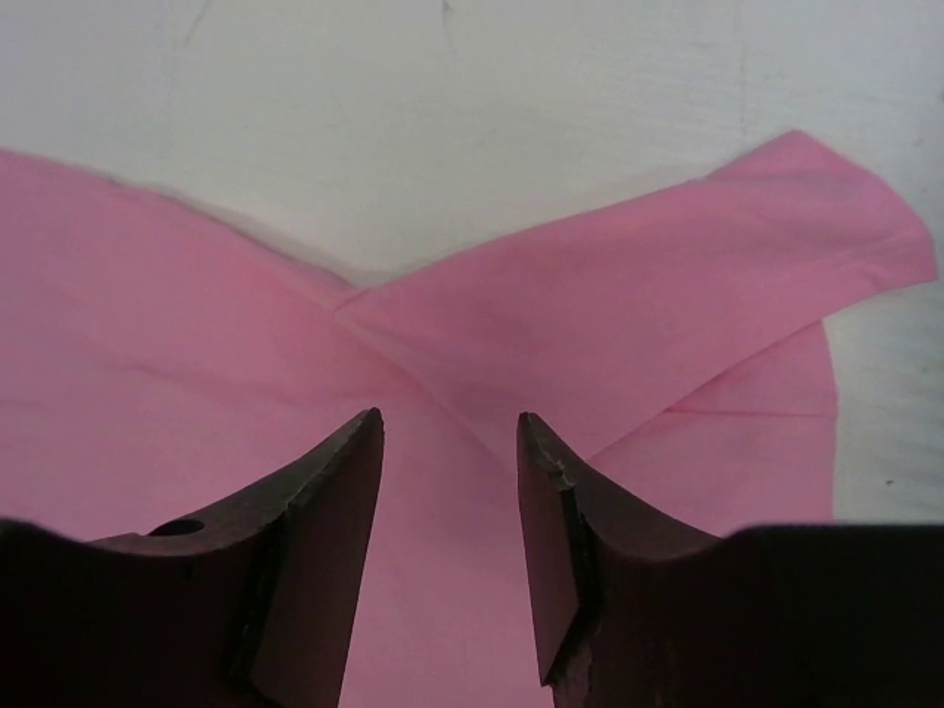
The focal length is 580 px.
**Question:** To back away from the thin scratch @ (192, 22), should the gripper move toward the left or right side of the image?
**Answer:** right

**Question:** Does moving the thin scratch @ (192, 22) to the image centre require increasing its x-coordinate?
**Answer:** yes

